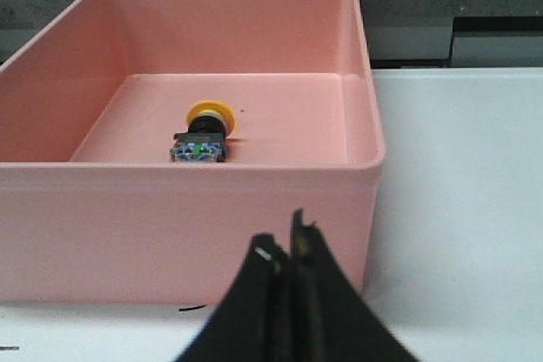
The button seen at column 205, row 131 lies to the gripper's left.
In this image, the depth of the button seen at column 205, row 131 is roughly 43.2 centimetres.
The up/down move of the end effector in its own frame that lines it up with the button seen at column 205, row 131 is 9.0 centimetres down.
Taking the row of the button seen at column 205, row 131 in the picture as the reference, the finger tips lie below it.
